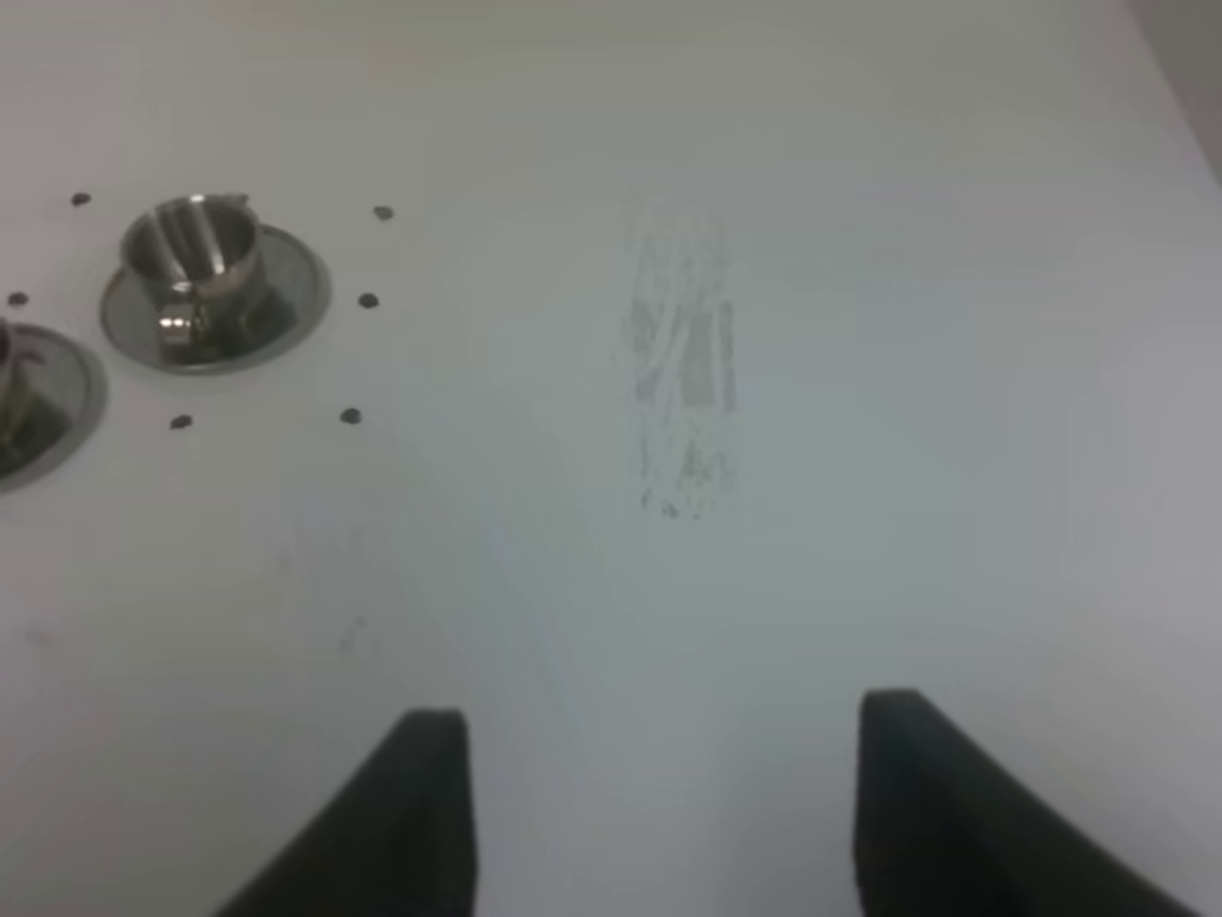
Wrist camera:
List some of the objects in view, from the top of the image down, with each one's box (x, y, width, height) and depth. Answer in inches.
- metal cup: [120, 195, 147, 158]; 18.8 in
- metal saucer: [101, 225, 229, 149]; 19.3 in
- metal saucer: [0, 325, 107, 168]; 18.0 in

